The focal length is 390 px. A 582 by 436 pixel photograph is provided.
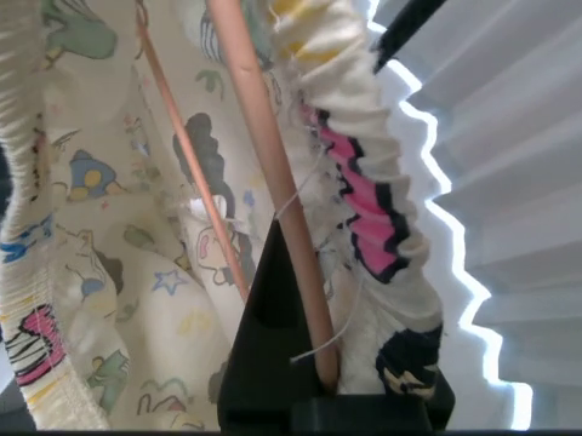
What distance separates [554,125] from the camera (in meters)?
1.057

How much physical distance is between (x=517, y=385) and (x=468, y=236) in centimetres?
49.9

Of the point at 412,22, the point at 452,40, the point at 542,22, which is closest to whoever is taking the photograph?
the point at 412,22

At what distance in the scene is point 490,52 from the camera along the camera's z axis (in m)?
1.182

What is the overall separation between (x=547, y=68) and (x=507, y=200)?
15.34 inches

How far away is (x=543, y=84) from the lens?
3.488 ft

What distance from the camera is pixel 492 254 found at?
1.305 meters

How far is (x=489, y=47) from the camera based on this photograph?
1185mm

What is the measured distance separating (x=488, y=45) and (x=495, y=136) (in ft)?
0.890

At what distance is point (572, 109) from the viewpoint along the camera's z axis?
3.295ft

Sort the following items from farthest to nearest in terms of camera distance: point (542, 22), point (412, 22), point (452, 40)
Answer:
1. point (452, 40)
2. point (542, 22)
3. point (412, 22)

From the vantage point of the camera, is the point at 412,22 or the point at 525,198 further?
the point at 525,198

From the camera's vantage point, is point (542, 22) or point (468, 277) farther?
point (468, 277)

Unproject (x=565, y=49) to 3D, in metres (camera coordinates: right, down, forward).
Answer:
(0.681, -0.420, 0.991)

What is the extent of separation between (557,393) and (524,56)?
37.78 inches

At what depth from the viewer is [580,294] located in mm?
1054

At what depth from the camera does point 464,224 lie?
1.401 metres

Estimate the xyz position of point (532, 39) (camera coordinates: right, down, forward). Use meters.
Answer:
(0.646, -0.478, 1.064)

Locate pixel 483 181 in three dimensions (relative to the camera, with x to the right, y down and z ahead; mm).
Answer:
(626, -121, 1303)

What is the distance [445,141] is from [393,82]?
0.293 metres

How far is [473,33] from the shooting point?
124.3 cm

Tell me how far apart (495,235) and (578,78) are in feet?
1.680
